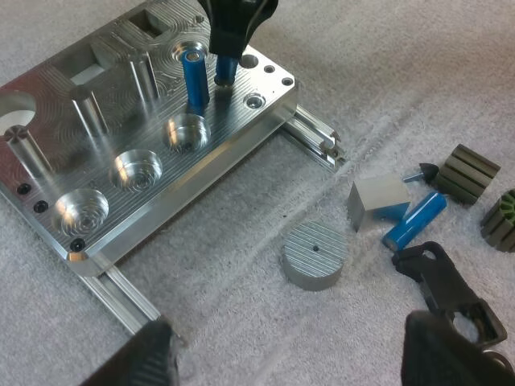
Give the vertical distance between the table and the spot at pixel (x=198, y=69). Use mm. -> 96
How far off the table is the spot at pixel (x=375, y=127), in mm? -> 0
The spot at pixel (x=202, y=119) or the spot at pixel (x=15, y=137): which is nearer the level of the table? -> spot at pixel (x=202, y=119)
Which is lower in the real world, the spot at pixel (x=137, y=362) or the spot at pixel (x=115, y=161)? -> spot at pixel (x=115, y=161)
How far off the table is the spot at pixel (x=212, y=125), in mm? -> 57
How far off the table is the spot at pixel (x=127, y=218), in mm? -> 55
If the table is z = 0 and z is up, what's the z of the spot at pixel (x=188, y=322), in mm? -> 0
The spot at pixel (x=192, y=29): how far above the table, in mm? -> 59
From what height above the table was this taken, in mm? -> 377
